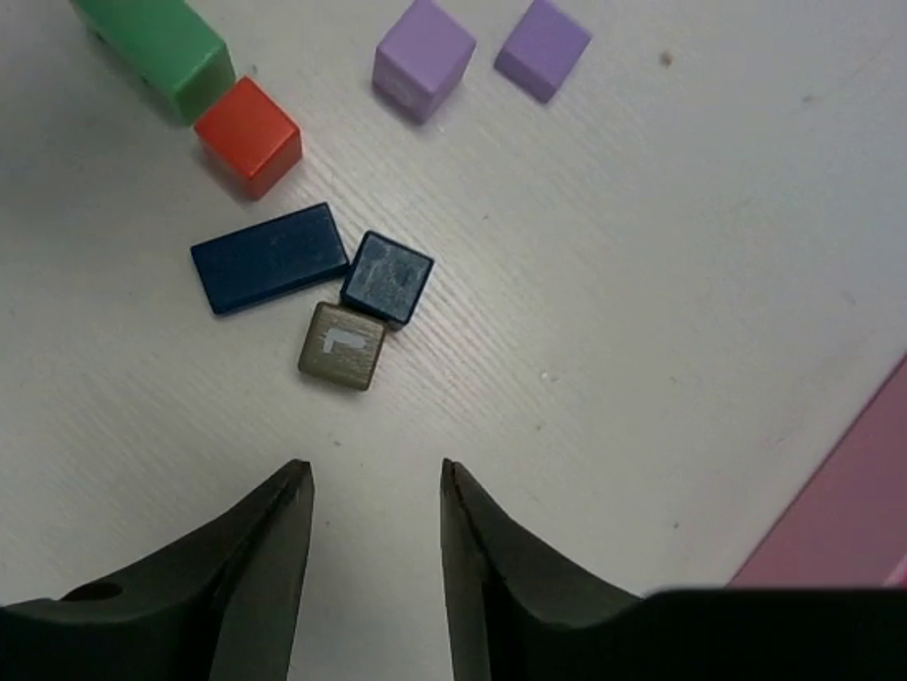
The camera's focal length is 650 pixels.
> Moving the blue brick seen at (279, 256) horizontally to reach the lilac cube seen at (426, 53): right or left?
right
> Is the red-orange cube seen at (246, 131) currently to the left of your hand? Reply YES or NO.
YES
> Moving the gripper left: does that take it away from the green brick seen at (165, 42)? Reply YES or NO.
NO
> The blue brick seen at (279, 256) stays where it is. Does the red-orange cube seen at (246, 131) need to move up or down in the image to get there?
down
> The blue brick seen at (279, 256) doesn't move. Which direction in the frame, up or down, does the lilac cube seen at (426, 53) have to travel to reach it?
down
> In the frame, which way do you look from the green brick seen at (165, 42) to find the blue brick seen at (279, 256): down or up?
down
